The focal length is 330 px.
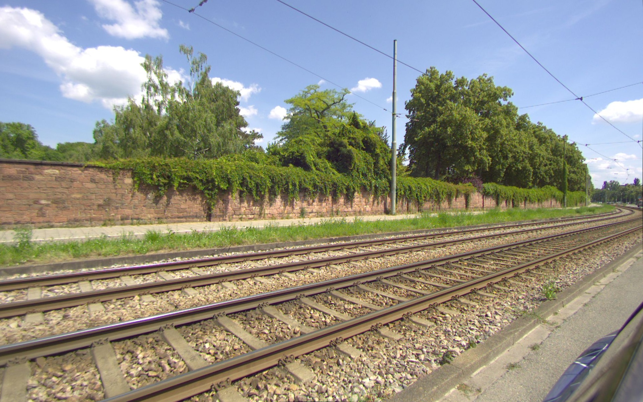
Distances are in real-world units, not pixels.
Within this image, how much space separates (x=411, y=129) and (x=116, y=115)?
36.3 metres

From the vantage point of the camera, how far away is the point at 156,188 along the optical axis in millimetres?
12860

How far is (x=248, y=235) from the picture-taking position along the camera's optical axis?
31.4 ft

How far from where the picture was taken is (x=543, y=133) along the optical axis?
196 feet

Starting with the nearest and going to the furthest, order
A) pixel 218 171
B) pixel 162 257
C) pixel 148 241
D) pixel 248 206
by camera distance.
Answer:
pixel 162 257
pixel 148 241
pixel 218 171
pixel 248 206

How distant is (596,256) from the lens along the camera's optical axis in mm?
9123

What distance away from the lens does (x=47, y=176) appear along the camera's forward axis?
10.8 meters

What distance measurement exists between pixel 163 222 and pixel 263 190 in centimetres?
460

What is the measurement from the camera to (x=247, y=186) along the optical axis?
1527 cm

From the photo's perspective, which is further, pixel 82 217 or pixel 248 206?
pixel 248 206

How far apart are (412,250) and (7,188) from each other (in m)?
12.4

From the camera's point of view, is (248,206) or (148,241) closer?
(148,241)

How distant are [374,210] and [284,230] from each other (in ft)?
40.7

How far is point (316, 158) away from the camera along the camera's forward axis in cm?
1907

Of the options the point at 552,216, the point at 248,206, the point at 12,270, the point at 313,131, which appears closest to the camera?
the point at 12,270

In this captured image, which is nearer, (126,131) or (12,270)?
(12,270)

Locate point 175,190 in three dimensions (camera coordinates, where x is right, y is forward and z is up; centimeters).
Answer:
(-569, 1335, 26)

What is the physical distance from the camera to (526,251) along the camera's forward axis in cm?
1008

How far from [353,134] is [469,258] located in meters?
13.7

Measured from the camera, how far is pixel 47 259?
20.7 feet

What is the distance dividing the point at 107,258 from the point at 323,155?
15129 mm

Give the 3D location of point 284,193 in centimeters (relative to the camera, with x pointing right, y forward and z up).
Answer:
(-167, 1687, 20)

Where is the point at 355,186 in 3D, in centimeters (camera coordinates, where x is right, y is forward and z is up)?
(232, 2034, 61)
